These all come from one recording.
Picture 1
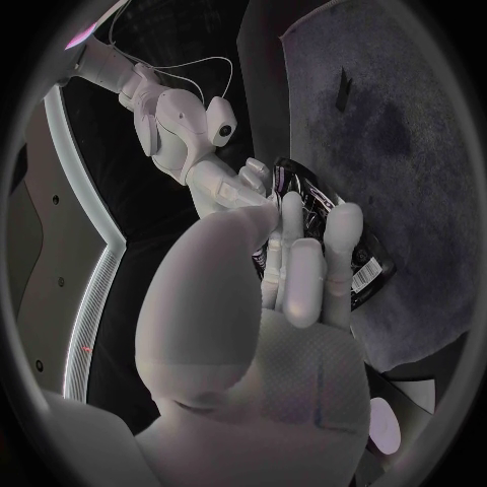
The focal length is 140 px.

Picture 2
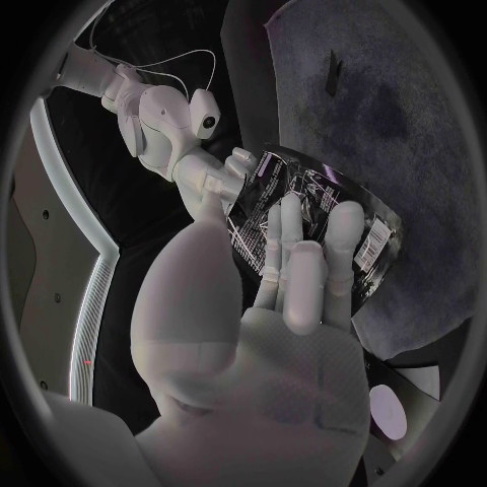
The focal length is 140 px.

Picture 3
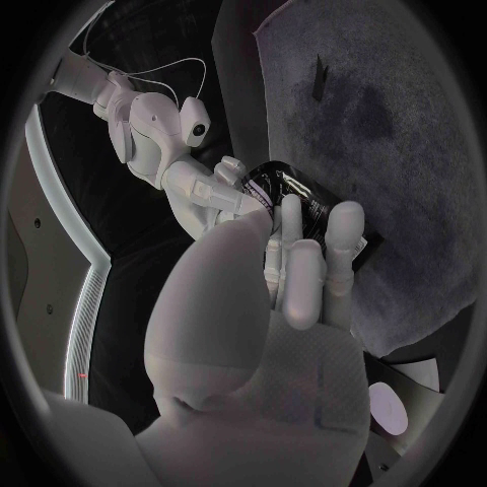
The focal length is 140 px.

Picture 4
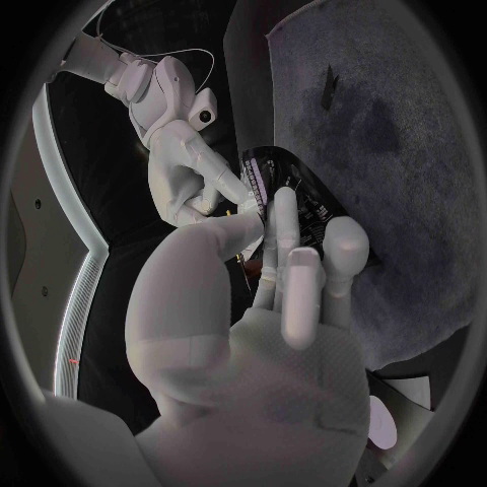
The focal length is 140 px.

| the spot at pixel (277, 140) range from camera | 22.1cm |
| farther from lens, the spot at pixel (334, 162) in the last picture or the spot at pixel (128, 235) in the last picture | The spot at pixel (128, 235) in the last picture |
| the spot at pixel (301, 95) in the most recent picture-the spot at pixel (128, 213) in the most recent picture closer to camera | The spot at pixel (301, 95) in the most recent picture |
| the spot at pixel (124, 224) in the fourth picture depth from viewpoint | 96.9cm |
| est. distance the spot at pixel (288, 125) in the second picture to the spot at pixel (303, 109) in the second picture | 5.1cm |
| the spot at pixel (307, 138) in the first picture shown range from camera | 17.6cm |
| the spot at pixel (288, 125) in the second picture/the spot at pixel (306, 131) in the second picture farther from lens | The spot at pixel (288, 125) in the second picture |
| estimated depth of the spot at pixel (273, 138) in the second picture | 26.4cm |
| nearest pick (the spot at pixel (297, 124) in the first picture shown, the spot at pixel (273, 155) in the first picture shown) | The spot at pixel (297, 124) in the first picture shown |
